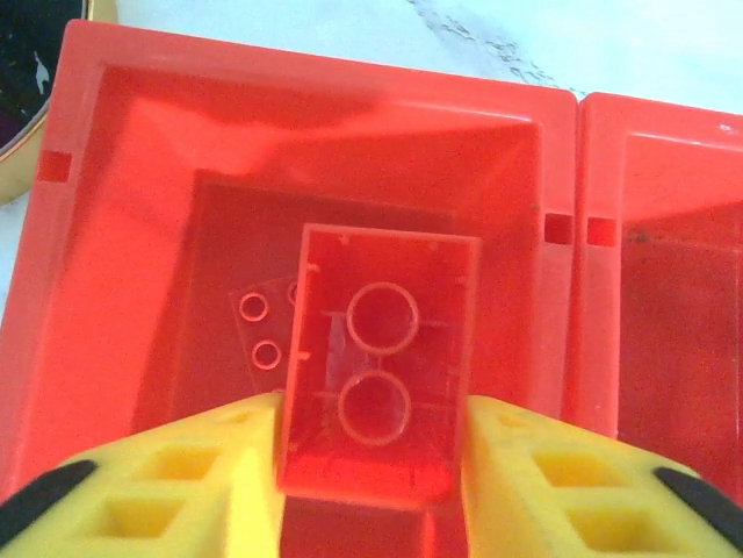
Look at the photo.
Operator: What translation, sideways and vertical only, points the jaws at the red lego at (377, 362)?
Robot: 0.1 centimeters right, 2.0 centimeters up
